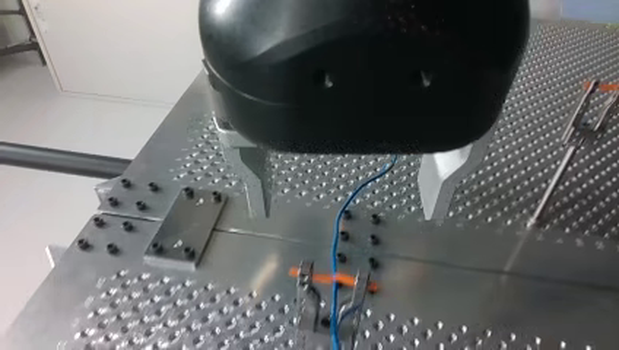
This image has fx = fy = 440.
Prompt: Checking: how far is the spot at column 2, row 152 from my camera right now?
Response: Around 56.4 centimeters

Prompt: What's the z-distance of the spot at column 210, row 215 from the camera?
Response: Around 45.3 centimeters

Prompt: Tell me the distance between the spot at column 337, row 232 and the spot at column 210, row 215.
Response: Around 13.1 centimeters

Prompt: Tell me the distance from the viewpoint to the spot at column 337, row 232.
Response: Around 44.1 centimeters

